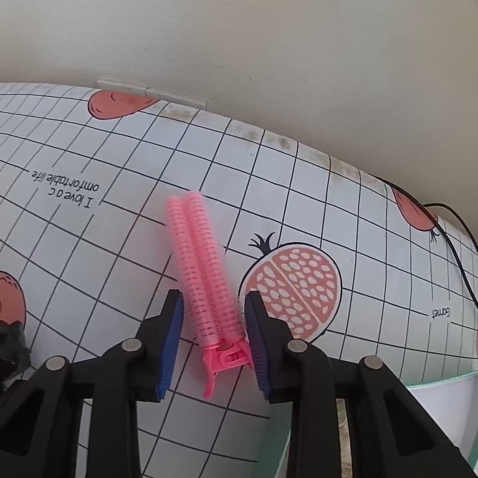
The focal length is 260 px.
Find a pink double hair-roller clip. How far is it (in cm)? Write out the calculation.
Pixel: (209, 297)
Endpoints: (185, 298), (230, 288)
Size in the image = √((230 − 185)² + (298 − 288)²) = 46 px
Physical size ≈ 2.2 cm
Distance = focal length × physical size / size in the image = 260 × 2.2 / 46 = 12.4 cm
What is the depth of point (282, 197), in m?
0.17
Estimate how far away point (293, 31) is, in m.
0.17
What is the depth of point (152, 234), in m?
0.15
